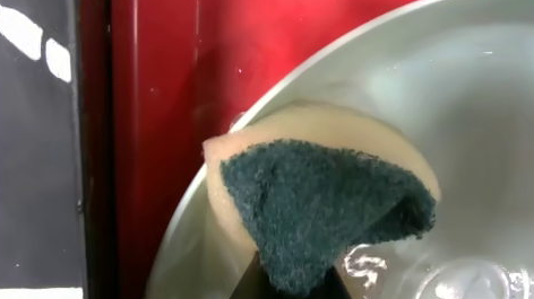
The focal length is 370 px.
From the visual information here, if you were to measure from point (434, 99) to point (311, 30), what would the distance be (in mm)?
37

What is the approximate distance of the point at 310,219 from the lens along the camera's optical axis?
0.240 feet

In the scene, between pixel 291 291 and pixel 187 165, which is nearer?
pixel 291 291

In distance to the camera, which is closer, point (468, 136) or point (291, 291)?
point (291, 291)

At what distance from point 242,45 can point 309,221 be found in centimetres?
4.7

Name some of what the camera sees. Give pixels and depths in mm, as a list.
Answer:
- sponge [315, 204]: 73 mm

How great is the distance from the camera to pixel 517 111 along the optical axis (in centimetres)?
9.7

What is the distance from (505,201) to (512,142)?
1.8cm

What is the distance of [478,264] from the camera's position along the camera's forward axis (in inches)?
4.32

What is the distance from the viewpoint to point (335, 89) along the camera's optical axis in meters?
0.090

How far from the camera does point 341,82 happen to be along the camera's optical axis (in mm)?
90

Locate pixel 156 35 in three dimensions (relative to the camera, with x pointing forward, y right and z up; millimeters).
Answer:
(84, -25, 26)

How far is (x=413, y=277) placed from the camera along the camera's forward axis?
11.0 cm

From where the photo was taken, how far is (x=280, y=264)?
0.072 metres

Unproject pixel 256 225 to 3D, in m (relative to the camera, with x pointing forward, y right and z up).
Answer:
(0.073, -0.002, -0.015)

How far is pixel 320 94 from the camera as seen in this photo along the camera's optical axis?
0.090 meters

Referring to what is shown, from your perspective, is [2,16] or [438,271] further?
[438,271]

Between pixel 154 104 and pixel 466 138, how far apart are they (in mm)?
82
